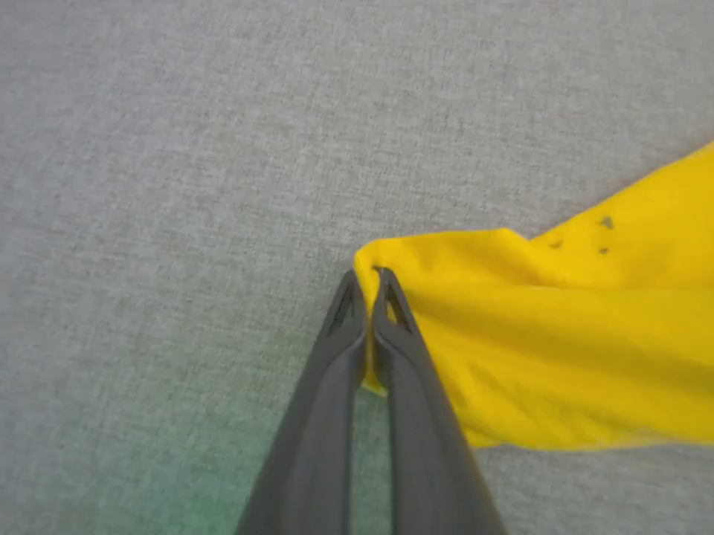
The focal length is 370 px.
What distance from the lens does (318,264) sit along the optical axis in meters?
0.105

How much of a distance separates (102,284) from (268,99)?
8.0 centimetres

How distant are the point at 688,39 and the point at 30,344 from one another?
10.17 inches

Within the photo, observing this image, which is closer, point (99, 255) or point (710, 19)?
point (99, 255)

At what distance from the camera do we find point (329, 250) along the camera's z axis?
4.18 inches

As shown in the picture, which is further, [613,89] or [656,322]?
[613,89]

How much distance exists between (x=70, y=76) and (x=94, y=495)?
14.3 centimetres

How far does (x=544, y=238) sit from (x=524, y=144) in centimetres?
3.4

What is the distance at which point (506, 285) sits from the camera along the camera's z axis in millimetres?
102

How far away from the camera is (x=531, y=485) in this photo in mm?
90

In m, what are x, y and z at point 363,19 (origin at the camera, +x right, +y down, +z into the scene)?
(0.002, -0.097, 0.136)

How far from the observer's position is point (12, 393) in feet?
0.313

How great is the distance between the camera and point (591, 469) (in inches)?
3.58

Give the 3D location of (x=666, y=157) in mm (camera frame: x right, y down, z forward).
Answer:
(104, -37, 117)

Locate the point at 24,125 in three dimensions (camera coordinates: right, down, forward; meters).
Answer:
(-0.120, -0.051, 0.124)

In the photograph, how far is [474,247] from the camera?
104 millimetres

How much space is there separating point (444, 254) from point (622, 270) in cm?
5.3

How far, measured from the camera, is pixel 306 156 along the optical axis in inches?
4.56

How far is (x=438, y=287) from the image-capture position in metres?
0.101

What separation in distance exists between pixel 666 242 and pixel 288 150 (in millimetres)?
120

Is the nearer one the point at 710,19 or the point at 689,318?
the point at 689,318
